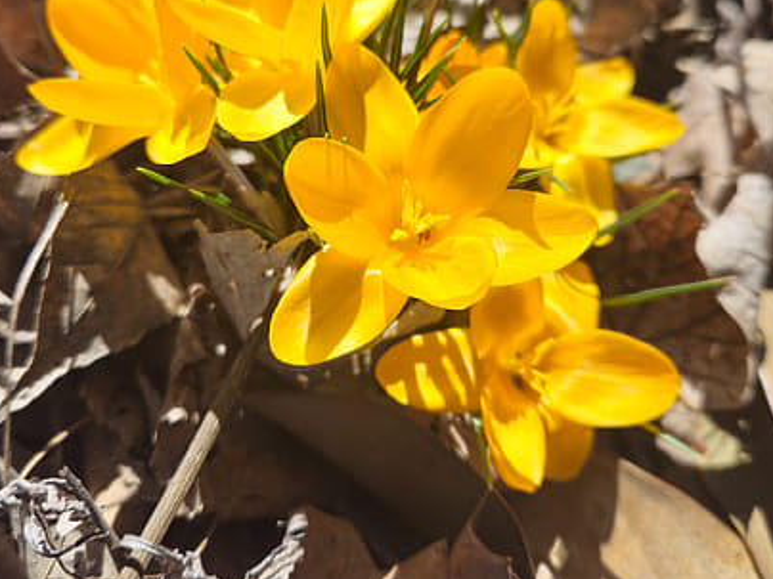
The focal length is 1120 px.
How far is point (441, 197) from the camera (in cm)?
16.9
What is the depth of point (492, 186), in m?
0.164
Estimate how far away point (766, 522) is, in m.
0.203
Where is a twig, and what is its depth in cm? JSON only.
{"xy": [138, 562], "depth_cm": 16.3}
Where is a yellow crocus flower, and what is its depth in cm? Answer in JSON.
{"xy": [412, 207], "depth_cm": 17.0}
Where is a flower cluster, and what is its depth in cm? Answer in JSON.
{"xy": [362, 111], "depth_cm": 16.6}
